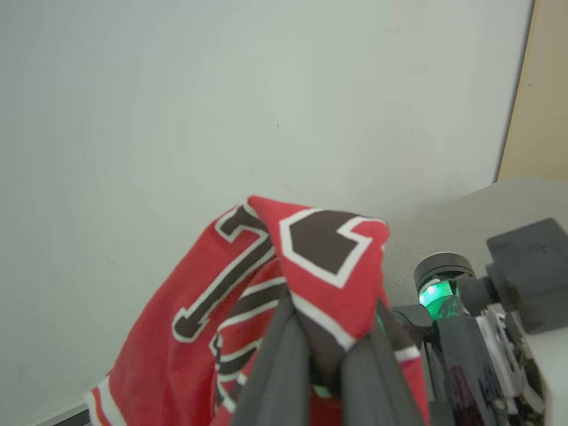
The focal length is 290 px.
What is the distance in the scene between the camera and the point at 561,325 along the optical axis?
3.52 inches

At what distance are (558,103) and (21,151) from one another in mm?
1743

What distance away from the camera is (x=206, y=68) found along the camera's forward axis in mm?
604

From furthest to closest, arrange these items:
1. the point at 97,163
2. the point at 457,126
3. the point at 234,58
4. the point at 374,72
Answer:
1. the point at 457,126
2. the point at 374,72
3. the point at 234,58
4. the point at 97,163

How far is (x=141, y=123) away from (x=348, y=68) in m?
0.544

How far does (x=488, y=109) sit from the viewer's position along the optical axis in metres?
1.287

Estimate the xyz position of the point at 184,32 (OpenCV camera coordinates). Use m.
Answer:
(-0.184, -0.338, 0.567)

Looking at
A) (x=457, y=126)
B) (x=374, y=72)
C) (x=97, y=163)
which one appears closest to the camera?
(x=97, y=163)

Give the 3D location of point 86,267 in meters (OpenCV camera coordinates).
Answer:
(-0.374, 0.105, 0.576)

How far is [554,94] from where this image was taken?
1.092 meters

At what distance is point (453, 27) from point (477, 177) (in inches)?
29.81

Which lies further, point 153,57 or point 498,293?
point 153,57

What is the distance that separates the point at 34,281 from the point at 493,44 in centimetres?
172.5

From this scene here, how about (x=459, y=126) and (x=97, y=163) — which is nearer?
(x=97, y=163)

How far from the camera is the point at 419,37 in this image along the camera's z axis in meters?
0.906

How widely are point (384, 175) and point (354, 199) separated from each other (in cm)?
15.8

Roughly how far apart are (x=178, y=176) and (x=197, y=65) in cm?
22.4

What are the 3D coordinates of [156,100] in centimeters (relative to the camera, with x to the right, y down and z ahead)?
(-23.8, -21.0, 57.3)

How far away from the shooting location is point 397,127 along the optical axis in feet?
3.146

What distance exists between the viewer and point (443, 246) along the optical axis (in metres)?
0.616

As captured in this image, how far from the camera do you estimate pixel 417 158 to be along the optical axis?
1.067 m

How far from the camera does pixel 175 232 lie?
652 millimetres
